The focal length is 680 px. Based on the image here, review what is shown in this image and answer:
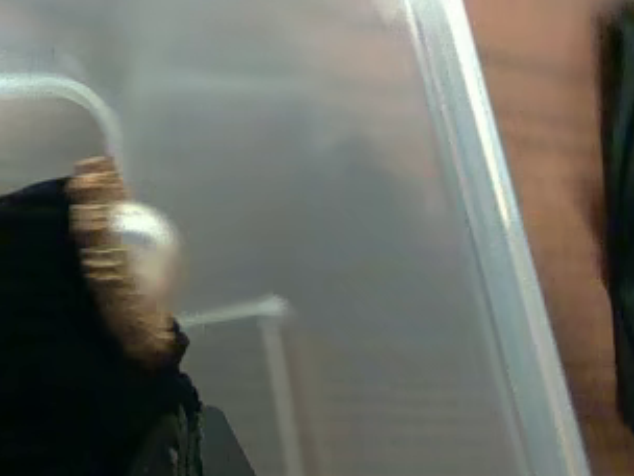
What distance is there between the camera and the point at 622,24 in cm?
27.6

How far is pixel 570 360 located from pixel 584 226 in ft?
0.155

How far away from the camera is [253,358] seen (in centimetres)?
19.3

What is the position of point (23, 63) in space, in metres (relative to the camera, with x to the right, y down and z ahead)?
(-0.087, -0.052, 0.188)

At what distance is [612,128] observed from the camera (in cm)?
26.4

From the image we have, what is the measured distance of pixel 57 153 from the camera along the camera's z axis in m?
0.184

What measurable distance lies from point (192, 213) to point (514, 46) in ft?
0.460

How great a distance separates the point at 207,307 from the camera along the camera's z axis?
0.629ft

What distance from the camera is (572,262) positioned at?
24.7 centimetres

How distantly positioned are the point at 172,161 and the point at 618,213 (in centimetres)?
15.5

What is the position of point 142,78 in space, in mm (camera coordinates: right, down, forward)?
(-54, -49, 201)

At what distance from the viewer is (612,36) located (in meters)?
0.282

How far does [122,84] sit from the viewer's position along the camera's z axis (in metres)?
0.198

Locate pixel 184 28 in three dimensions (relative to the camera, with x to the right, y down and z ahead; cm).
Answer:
(-4.2, -6.7, 21.1)

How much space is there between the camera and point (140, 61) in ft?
0.664
